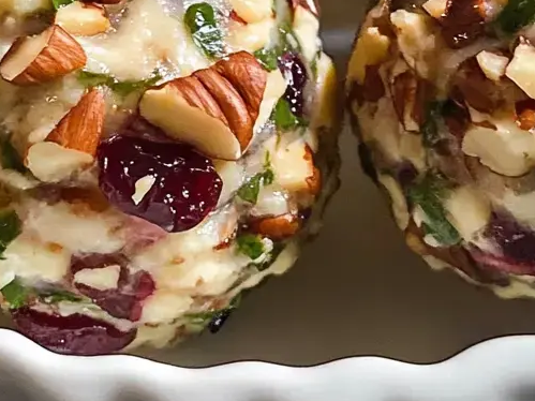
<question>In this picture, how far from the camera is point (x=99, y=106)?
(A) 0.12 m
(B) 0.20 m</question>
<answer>B</answer>
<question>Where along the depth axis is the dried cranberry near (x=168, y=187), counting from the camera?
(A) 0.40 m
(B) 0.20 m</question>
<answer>B</answer>
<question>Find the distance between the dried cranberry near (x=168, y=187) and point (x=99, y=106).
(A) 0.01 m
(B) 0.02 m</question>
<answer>A</answer>
